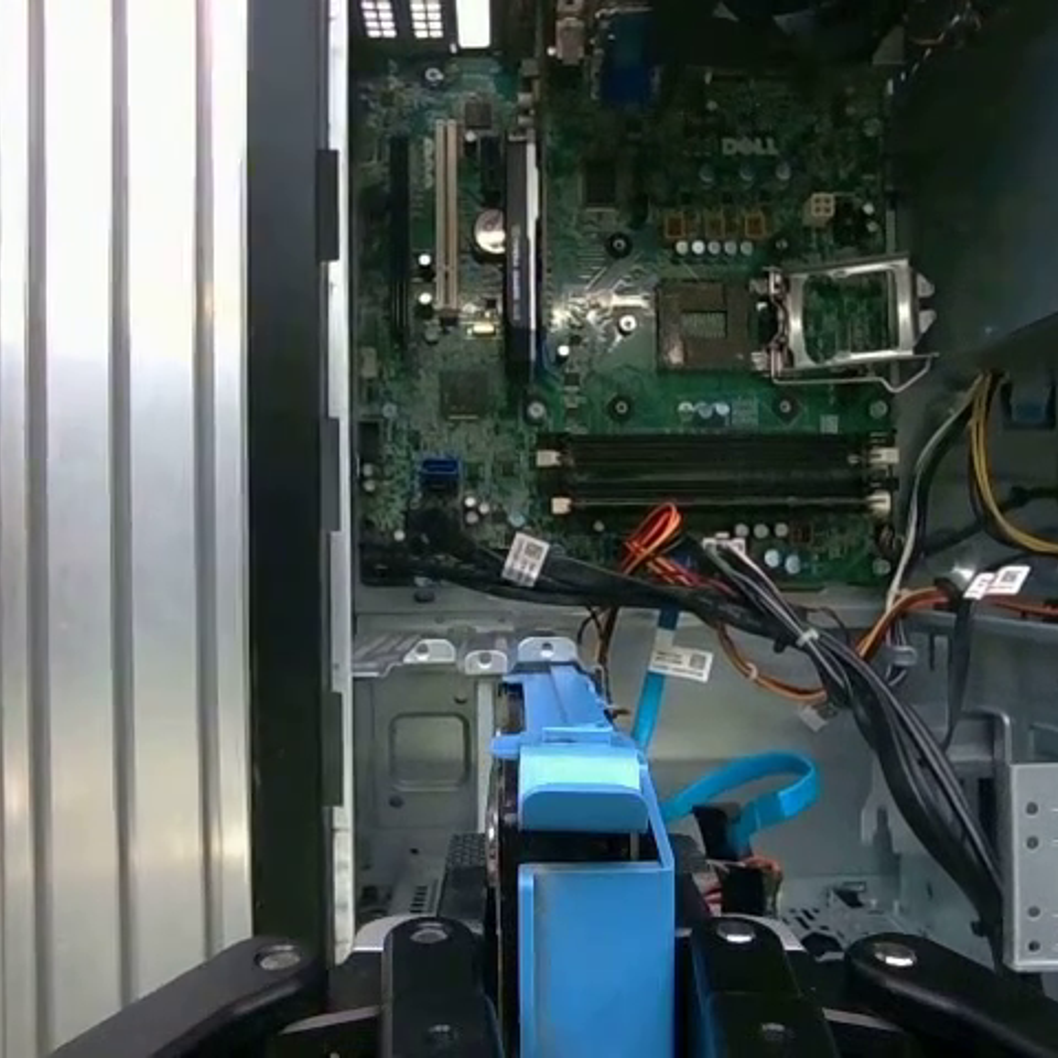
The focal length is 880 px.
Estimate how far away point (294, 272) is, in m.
0.24
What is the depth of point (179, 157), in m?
0.42
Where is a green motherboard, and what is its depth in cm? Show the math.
Position in the image: (684, 186)
Opposite edges: (621, 69), (621, 530)
Size in the image = 530 − 69 = 461 px
Actual size ≈ 20.9 cm
Distance from the camera = focal length × actual size / size in the image = 880 × 20.9 / 461 = 39.9 cm
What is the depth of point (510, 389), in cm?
39.8
